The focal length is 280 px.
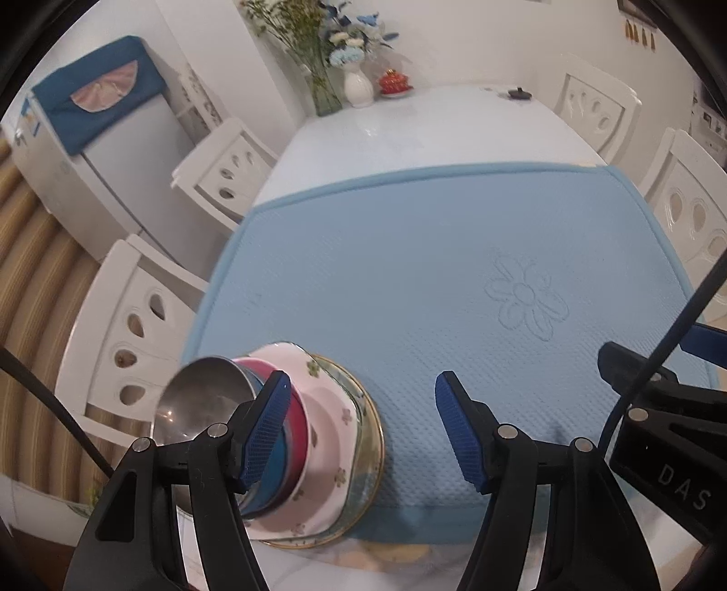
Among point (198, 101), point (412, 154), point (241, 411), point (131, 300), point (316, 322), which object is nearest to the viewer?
point (241, 411)

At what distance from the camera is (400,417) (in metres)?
0.24

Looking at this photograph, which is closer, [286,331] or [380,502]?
[380,502]

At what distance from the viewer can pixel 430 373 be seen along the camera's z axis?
9.86 inches

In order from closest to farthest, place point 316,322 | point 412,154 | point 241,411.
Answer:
point 241,411, point 316,322, point 412,154

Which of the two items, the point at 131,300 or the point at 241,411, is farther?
the point at 131,300

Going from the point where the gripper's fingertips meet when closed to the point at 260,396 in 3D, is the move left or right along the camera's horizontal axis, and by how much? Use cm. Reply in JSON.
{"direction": "left", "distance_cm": 3.6}

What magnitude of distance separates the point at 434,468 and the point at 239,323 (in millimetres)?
295

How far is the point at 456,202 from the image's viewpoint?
359mm

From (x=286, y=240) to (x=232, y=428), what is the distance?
37.8 cm

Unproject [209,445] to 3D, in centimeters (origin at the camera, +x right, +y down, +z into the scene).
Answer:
(-4.4, 4.1, 6.5)

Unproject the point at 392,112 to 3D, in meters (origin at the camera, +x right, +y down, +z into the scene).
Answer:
(0.091, -0.534, 0.643)

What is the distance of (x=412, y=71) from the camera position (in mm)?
679

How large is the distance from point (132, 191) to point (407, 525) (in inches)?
44.55

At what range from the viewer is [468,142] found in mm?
459

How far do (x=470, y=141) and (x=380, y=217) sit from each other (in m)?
0.29

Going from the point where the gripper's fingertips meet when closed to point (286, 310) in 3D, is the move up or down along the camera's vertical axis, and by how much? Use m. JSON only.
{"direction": "up", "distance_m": 0.028}

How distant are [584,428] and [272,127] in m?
1.01

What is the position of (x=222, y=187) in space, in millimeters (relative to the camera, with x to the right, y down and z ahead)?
(-328, -280, 572)

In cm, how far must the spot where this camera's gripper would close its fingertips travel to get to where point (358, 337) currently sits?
16.3

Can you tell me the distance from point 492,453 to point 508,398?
0.18m

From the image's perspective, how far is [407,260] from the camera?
329 mm

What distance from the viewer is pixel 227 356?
33.0 centimetres

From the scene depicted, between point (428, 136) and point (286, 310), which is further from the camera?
point (428, 136)

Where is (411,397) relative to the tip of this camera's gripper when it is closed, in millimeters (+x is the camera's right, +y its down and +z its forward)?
(47, 50, 113)

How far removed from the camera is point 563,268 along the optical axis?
0.26m

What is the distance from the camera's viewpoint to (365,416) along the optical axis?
0.21 m
